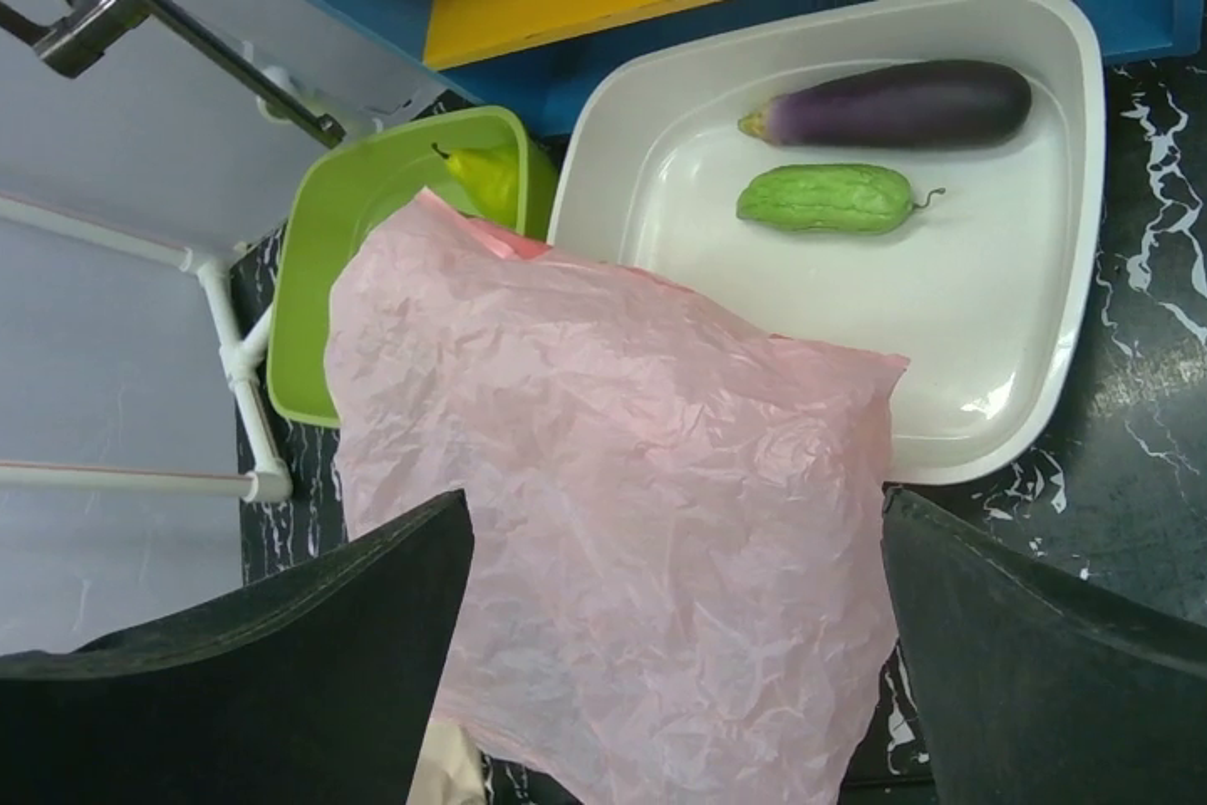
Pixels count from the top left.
(1) Please identify which of the bag seen at <659, 440> and the white tray seen at <956, 292> is nearest the camera.
Solution: The bag.
(2) gripper aperture needed for the purple eggplant seen at <956, 101>, in centimetres? Round it.
Solution: 5 centimeters.
(3) Report the depth value at the purple eggplant seen at <956, 101>. Use centimetres. Round it.
Solution: 43 centimeters.
(4) What's the end-to-end length of the purple eggplant seen at <956, 101>, in centimetres? Round it.
Solution: 18 centimeters.
